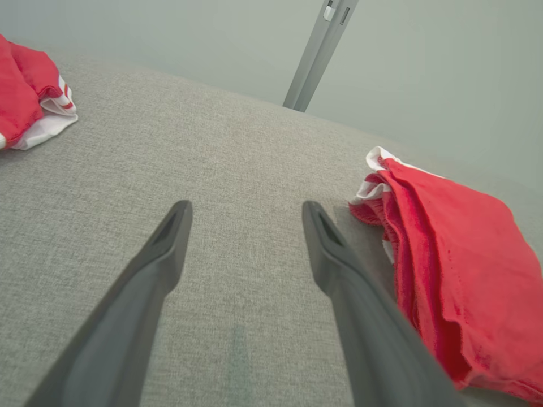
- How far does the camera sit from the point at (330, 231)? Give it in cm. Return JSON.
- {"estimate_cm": 9.3}
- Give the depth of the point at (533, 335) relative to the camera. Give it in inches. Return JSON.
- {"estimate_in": 6.8}
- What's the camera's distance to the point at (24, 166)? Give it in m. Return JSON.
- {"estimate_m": 0.164}
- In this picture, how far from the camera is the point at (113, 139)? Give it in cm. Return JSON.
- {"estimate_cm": 21.2}
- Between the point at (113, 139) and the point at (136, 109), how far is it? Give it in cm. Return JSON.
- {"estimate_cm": 5.9}
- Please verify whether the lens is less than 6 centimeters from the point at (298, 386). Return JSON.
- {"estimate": false}
